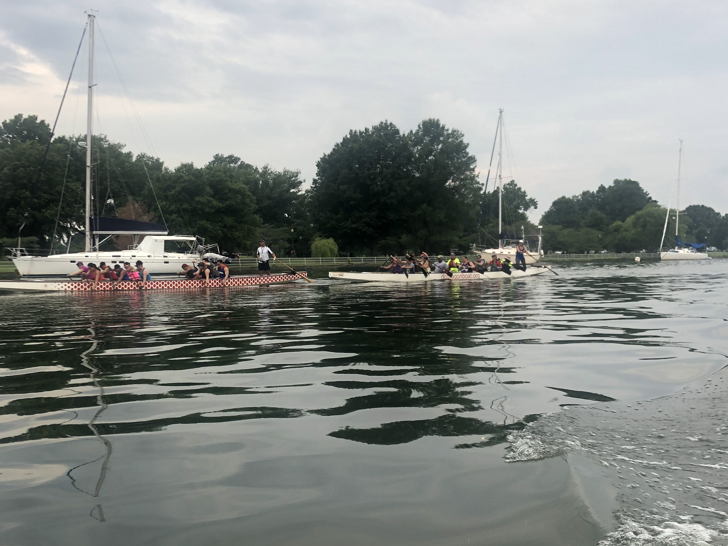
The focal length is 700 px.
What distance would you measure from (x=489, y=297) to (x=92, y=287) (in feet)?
51.6

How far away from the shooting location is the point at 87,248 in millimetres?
31847

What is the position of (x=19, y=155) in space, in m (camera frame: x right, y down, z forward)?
(-30.91, -10.62, 60.04)

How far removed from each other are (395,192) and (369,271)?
31.4 metres

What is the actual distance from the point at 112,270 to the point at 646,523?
27971 millimetres

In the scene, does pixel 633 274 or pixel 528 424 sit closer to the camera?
pixel 528 424

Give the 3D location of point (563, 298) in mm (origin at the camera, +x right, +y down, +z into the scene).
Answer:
(6699, 893, 24335)

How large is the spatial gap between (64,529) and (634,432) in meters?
4.59

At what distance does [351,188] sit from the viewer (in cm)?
7270

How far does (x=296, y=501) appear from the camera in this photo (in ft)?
14.2

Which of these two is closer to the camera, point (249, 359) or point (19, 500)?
point (19, 500)

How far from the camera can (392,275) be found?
34.9 metres

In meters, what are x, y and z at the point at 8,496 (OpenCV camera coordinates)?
(-2.28, 1.44, 4.23)

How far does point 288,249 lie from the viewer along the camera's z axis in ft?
242

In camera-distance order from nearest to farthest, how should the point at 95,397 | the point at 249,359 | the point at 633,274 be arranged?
the point at 95,397 < the point at 249,359 < the point at 633,274

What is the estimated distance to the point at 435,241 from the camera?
73.7 meters

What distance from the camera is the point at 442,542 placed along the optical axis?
370 cm

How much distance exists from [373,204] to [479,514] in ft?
227

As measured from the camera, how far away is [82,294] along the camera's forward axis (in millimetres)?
26573

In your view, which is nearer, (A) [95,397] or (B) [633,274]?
(A) [95,397]

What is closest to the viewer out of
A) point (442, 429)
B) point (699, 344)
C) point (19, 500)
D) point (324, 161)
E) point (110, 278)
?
point (19, 500)

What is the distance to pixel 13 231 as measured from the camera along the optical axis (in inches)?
2380

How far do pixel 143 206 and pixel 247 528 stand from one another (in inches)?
2914
